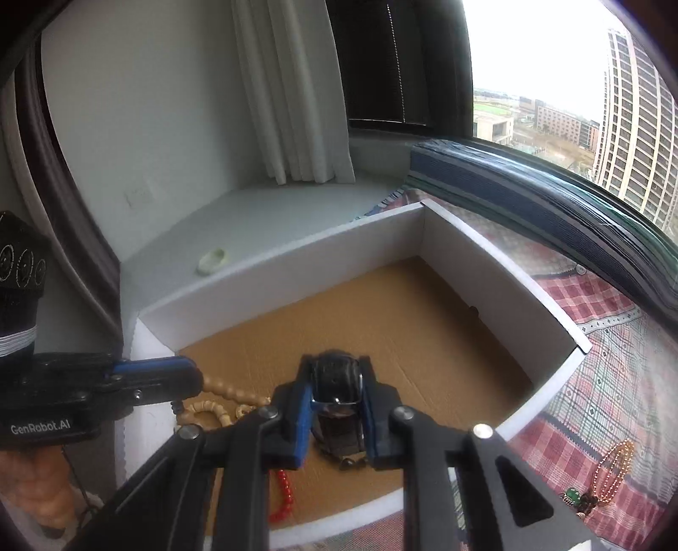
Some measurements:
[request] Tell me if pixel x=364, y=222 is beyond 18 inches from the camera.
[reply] Nope.
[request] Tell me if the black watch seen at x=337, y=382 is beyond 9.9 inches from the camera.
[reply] Nope.
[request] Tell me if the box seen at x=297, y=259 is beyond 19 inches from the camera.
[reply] Nope.
